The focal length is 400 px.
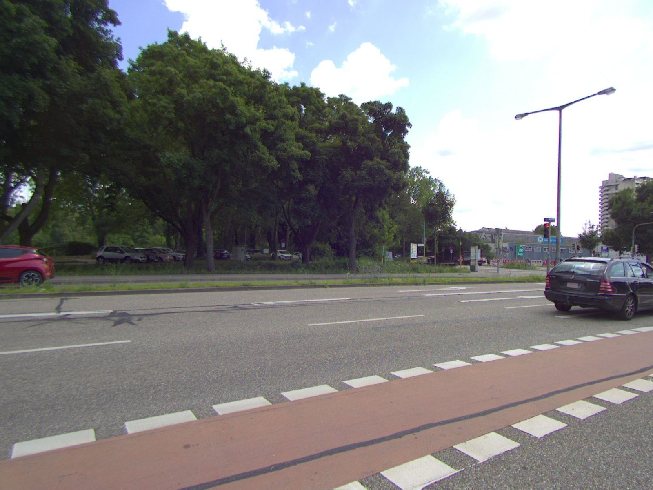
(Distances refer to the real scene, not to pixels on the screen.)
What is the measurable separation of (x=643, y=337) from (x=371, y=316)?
4835 millimetres

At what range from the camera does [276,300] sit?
10405 millimetres

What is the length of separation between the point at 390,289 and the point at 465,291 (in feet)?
8.50

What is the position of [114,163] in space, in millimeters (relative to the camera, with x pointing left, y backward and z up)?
(11336, -21919, 4213)

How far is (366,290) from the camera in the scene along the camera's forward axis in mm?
12973

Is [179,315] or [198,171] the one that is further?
[198,171]

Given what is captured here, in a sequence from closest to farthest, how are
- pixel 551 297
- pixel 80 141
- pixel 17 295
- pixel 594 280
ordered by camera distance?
pixel 594 280, pixel 551 297, pixel 17 295, pixel 80 141

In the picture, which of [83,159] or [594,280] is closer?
[594,280]

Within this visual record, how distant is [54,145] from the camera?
19.3 meters

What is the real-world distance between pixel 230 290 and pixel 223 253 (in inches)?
1439

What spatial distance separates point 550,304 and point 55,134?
22.0 metres

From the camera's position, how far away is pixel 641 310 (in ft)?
33.4

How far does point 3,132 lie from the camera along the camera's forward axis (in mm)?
19181

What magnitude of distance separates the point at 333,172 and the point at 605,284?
73.7 ft

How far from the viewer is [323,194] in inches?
1159

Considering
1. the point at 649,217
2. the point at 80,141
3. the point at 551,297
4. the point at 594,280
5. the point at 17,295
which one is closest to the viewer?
the point at 594,280

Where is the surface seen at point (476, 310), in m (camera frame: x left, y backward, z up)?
(-3.55, -9.39, -1.50)

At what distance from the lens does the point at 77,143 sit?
20.2 metres

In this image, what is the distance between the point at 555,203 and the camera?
23.2m

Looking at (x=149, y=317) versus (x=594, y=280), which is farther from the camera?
(x=594, y=280)

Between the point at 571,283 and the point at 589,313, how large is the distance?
1.11 meters

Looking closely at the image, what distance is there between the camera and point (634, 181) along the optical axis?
179 ft

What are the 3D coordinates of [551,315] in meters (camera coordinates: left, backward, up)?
(-5.17, -9.05, -1.55)
